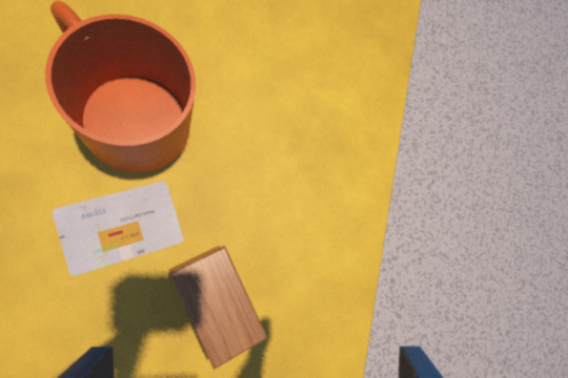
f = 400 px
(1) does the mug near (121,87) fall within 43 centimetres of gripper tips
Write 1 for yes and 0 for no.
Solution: 1
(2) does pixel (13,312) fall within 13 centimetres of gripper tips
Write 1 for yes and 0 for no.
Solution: 0
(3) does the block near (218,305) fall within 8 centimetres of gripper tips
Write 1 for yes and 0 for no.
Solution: 0
